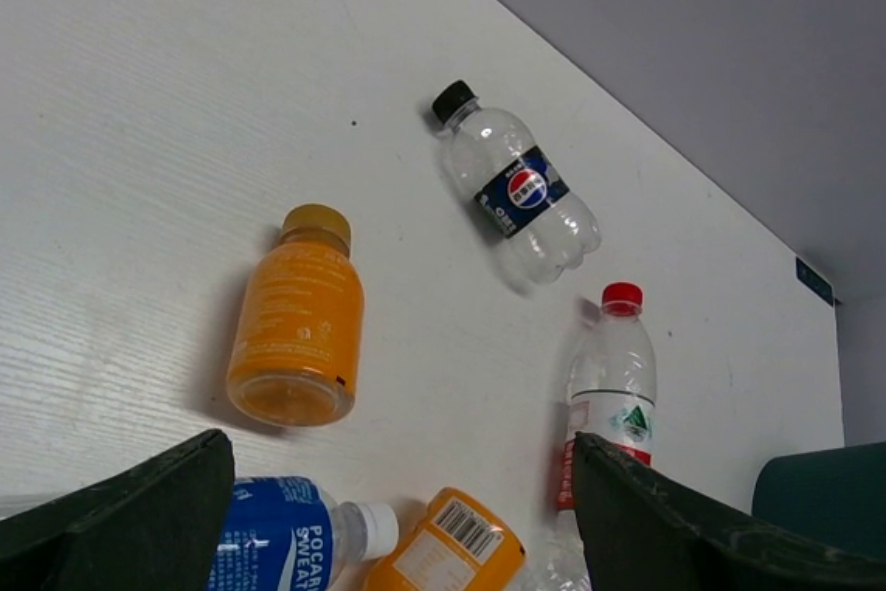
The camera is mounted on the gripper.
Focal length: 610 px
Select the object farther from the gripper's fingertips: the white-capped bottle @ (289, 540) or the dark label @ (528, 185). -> dark label
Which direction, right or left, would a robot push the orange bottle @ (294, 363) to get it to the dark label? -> right
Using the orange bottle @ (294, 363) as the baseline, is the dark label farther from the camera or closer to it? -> farther
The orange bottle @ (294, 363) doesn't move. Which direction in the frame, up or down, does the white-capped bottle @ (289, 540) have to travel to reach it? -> up
